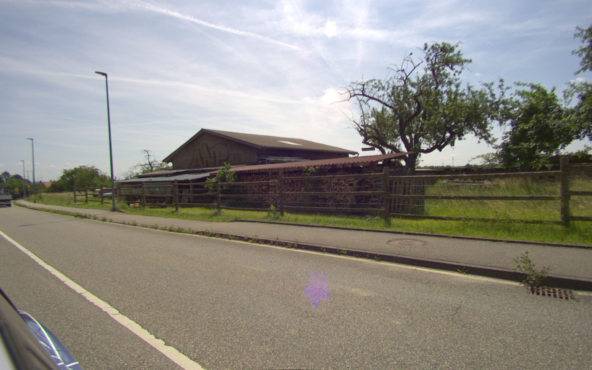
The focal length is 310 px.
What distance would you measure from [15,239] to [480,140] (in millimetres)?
24698

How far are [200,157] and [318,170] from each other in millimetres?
20239

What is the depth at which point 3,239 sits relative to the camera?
1009 cm

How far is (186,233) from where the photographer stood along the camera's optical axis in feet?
32.5

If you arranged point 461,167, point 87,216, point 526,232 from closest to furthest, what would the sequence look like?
point 526,232 < point 87,216 < point 461,167

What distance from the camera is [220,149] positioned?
2882 centimetres

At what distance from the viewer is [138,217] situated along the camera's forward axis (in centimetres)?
1551

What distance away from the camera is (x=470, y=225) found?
7.17 metres

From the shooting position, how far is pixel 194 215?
13.9 meters

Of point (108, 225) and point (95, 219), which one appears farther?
point (95, 219)

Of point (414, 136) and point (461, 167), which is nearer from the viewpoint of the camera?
point (414, 136)

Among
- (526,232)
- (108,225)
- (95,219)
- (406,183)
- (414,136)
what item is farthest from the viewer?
(414,136)

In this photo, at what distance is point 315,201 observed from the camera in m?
14.7

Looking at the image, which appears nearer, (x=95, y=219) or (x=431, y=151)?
(x=95, y=219)

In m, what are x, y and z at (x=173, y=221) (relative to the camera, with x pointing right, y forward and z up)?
(-5.01, 13.01, -1.55)

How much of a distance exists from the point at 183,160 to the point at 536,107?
99.7 feet

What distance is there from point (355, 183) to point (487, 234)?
6.82m

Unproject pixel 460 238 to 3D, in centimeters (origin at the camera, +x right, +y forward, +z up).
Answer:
(349, 637, -109)

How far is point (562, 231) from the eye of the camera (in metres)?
6.13

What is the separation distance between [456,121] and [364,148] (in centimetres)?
700

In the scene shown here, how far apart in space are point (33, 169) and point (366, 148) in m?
42.9

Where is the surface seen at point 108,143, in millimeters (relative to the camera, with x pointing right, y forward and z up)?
(-10983, 18485, 2349)

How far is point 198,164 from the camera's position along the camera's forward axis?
31630 millimetres
